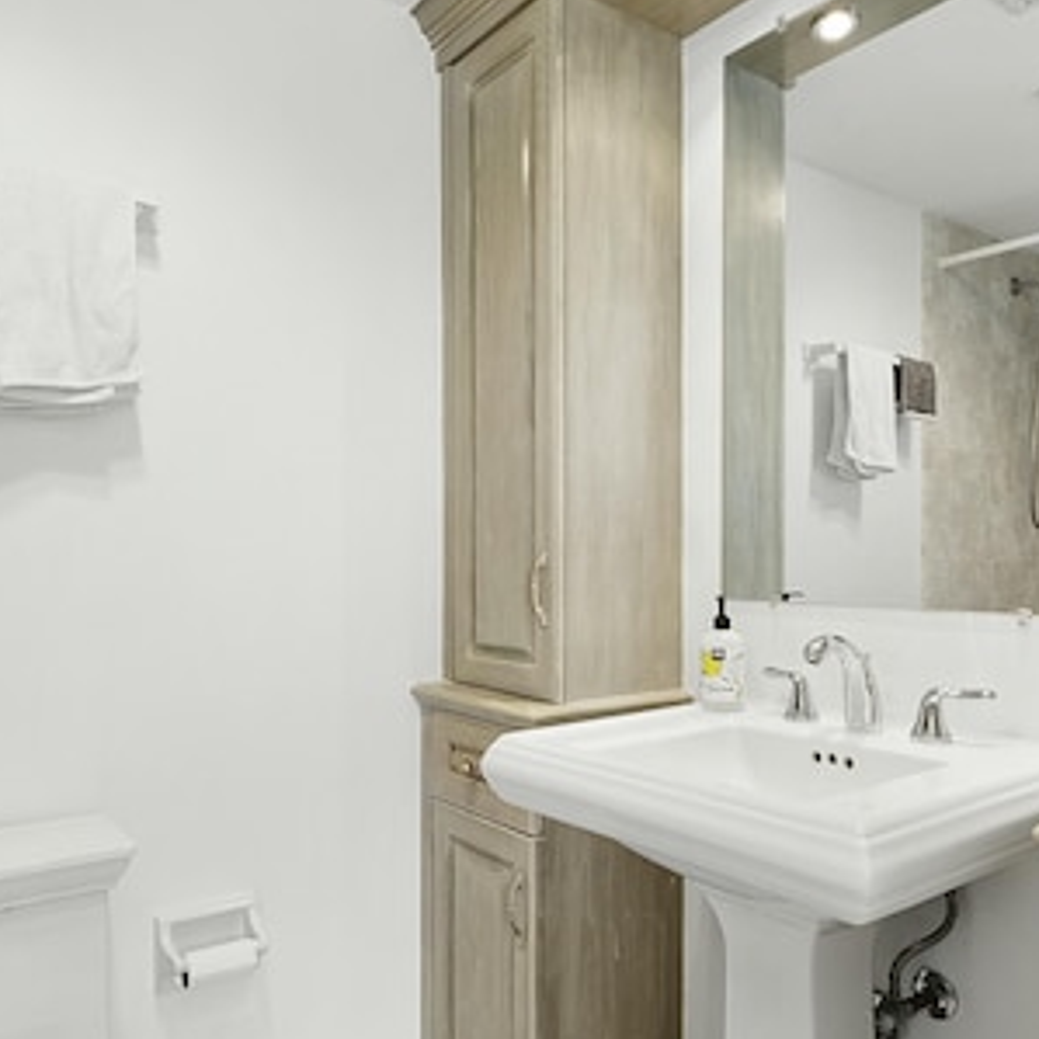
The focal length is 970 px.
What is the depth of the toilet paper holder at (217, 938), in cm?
179.1
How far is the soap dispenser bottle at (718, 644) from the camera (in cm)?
179.7
